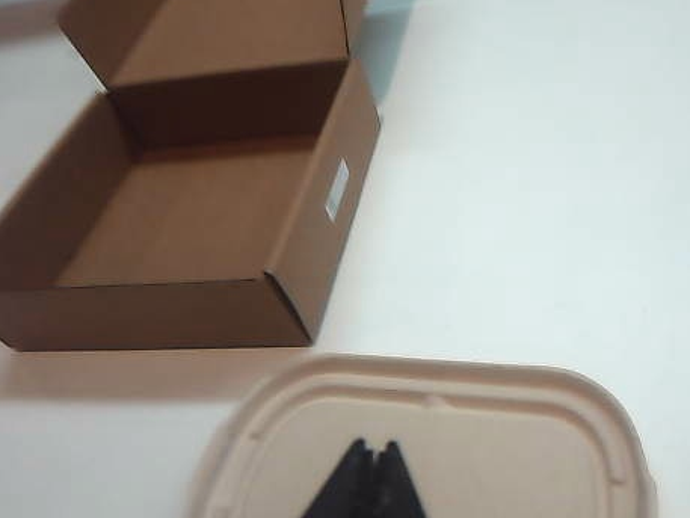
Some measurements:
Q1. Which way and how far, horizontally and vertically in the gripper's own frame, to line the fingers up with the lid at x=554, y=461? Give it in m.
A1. In the gripper's frame, pointing the fingers straight at the lid at x=554, y=461 calls for a shift of 0.055 m to the right and 0.168 m down.

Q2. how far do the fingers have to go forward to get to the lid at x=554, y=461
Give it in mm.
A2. Still 133 mm.

